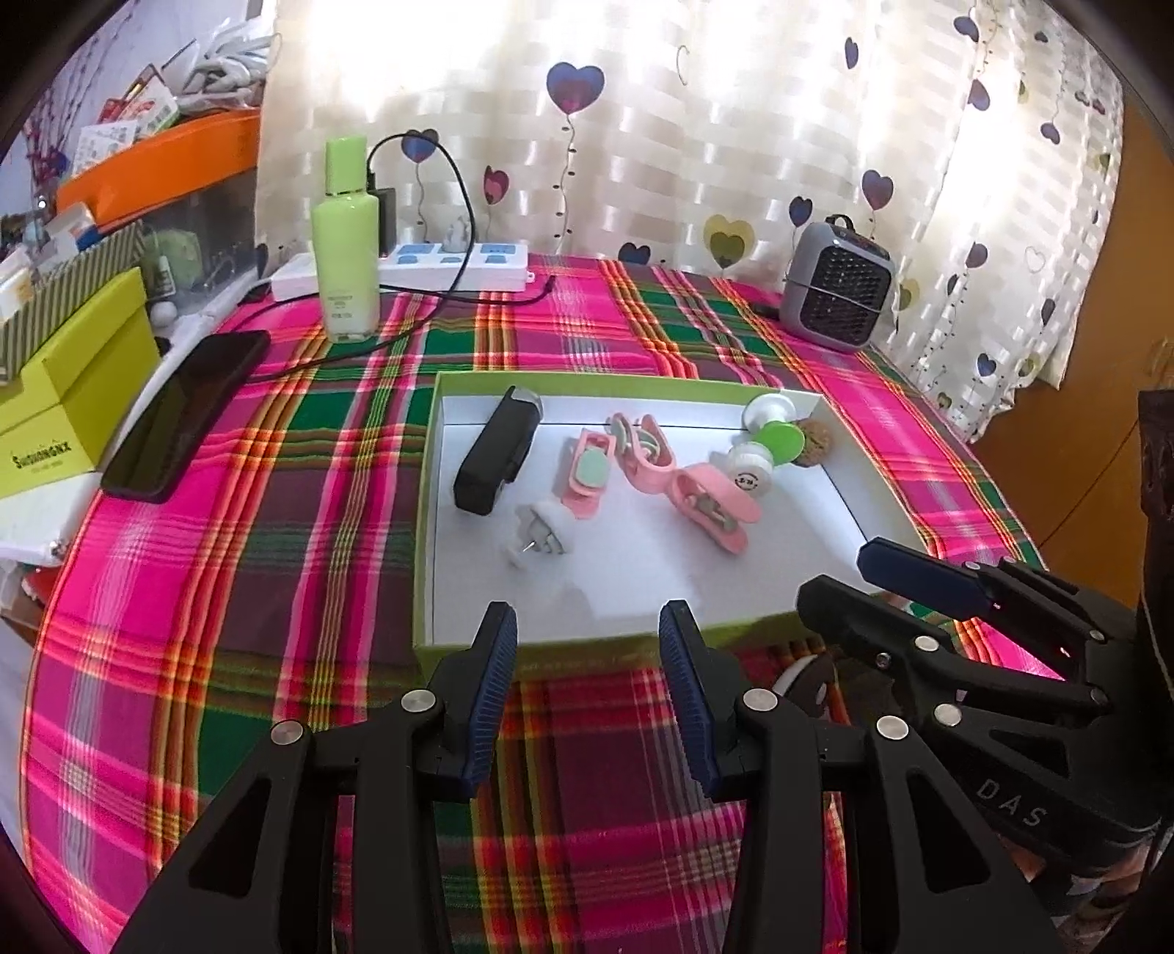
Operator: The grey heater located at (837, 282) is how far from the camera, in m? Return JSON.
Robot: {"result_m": 0.37}
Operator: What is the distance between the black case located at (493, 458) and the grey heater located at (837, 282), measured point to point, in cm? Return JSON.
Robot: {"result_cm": 40}
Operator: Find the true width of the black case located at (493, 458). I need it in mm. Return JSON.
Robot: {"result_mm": 24}
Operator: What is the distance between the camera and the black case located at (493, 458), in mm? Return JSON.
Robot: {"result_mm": 190}
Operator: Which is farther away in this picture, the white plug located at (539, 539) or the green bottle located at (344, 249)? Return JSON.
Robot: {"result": "green bottle"}
